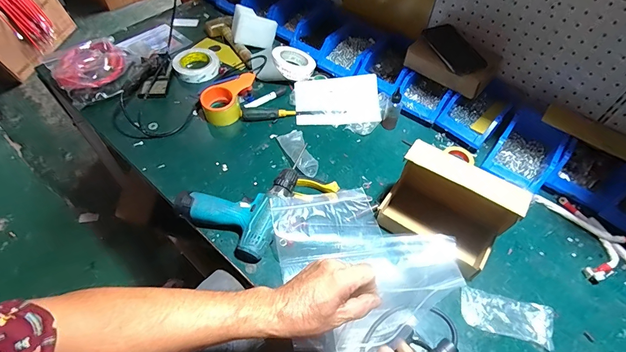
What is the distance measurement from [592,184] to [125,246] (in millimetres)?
1546

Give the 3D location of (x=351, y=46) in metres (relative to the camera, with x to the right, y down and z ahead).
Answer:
(0.107, -0.360, 0.920)

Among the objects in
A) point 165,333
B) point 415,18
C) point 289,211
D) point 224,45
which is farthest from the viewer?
point 415,18

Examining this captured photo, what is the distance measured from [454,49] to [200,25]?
31.03 inches

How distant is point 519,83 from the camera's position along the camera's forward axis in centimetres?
78.3

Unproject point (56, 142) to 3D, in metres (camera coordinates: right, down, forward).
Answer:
(-1.230, -0.163, 1.586)

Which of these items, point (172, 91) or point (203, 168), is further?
point (172, 91)

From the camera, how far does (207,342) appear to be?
34.9 cm

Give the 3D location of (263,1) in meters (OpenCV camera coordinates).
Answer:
(-0.157, -0.550, 1.043)

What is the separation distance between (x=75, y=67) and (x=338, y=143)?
26.77 inches

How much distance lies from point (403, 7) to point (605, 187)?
2.557 feet

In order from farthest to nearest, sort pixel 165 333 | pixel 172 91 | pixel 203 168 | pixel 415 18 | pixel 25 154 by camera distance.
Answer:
1. pixel 25 154
2. pixel 415 18
3. pixel 172 91
4. pixel 203 168
5. pixel 165 333

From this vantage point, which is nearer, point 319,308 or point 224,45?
point 319,308

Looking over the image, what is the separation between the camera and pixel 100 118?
2.680ft

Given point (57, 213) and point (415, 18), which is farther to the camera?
point (57, 213)

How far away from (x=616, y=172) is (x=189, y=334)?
83.2cm

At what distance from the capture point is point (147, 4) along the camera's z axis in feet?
6.726

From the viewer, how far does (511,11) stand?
70.9 cm

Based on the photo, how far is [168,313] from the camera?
34.1cm

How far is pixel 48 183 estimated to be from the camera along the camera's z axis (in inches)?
59.49

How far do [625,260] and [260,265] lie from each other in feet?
2.206

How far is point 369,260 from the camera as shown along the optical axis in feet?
1.933

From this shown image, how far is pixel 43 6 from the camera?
5.344 feet
